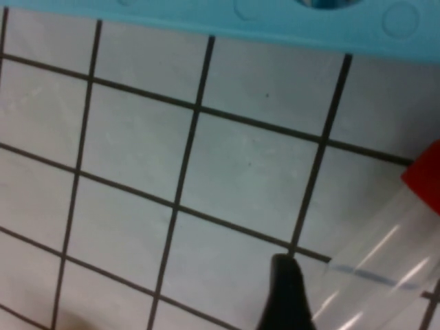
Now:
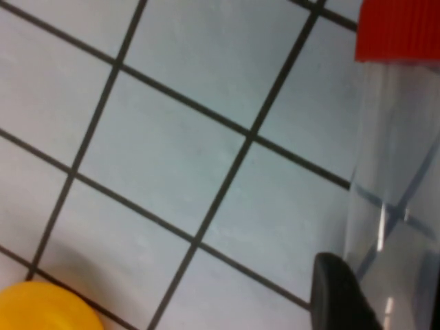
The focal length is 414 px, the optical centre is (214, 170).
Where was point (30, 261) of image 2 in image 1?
[49, 327]
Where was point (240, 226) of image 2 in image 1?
[184, 278]
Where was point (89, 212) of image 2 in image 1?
[79, 284]
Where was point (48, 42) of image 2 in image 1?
[31, 166]
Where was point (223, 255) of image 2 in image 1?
[178, 303]
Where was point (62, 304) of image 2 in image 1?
out of view
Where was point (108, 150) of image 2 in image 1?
[83, 235]
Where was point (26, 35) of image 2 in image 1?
[17, 164]
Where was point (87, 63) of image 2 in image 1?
[58, 175]
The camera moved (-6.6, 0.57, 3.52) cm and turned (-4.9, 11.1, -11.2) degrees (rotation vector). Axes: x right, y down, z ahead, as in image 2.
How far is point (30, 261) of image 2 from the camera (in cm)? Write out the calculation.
In image 1: (49, 327)
Lens distortion: small
With the camera's turn undone = (49, 327) rotated by (4.9, -11.1, 11.2) degrees = (-74, 257)
Parallax in x = -74 − 30 = -104 px
Pixels from centre = -74 − 214 = -288 px
Depth = (focal length × move right − pixels from centre × move ahead) / parallax = (414 × (-6.6) − (-288) × 3.52) / (-104) = (-2732.4 − (-1013.76)) / (-104) = -1718.64 / (-104) = 16.5 cm
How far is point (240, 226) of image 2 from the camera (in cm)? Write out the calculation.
In image 1: (184, 278)
Lens distortion: small
With the camera's turn undone = (184, 278) rotated by (4.9, -11.1, 11.2) degrees = (85, 228)
Parallax in x = 85 − 240 = -155 px
Pixels from centre = 85 − 214 = -129 px
Depth = (focal length × move right − pixels from centre × move ahead) / parallax = (414 × (-6.6) − (-129) × 3.52) / (-155) = (-2732.4 − (-454.08)) / (-155) = -2278.32 / (-155) = 14.7 cm
